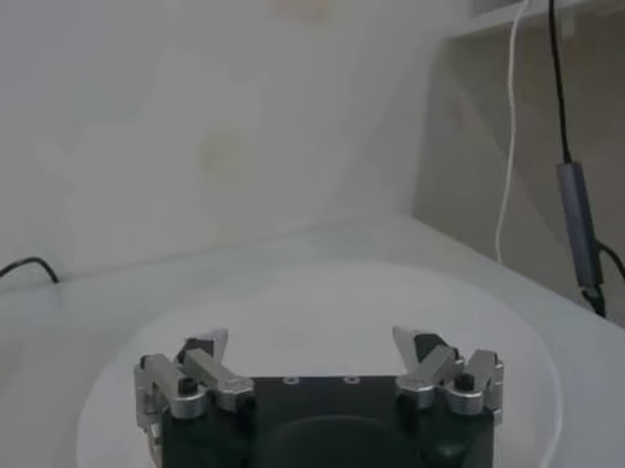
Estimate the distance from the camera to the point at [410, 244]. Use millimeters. Somewhere near 543 mm.
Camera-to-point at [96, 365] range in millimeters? About 361 mm.
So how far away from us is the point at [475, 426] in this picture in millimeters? It's 140 mm away.
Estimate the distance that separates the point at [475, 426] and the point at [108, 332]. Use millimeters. It's about 380 mm.
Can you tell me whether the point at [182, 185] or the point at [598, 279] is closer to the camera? The point at [598, 279] is nearer.
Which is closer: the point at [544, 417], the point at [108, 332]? The point at [544, 417], by the look of it.
